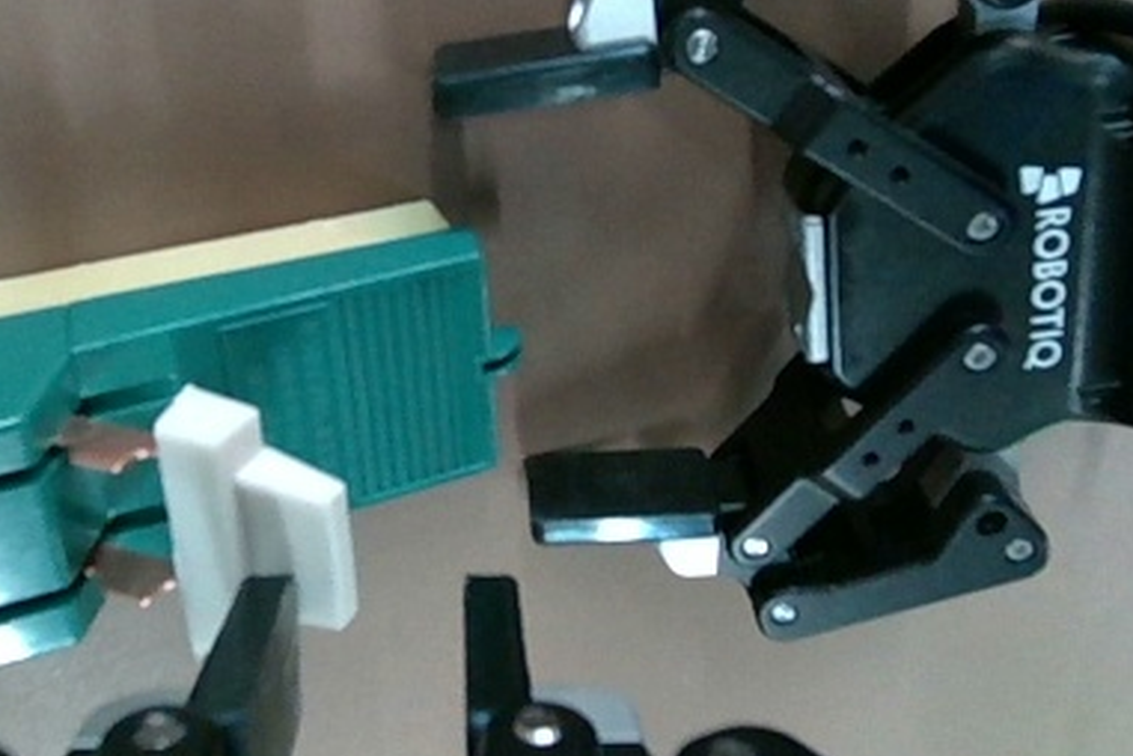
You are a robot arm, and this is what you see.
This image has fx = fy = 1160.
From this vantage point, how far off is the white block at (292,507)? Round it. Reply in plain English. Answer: The estimated depth of the white block at (292,507) from the camera is 15 centimetres.
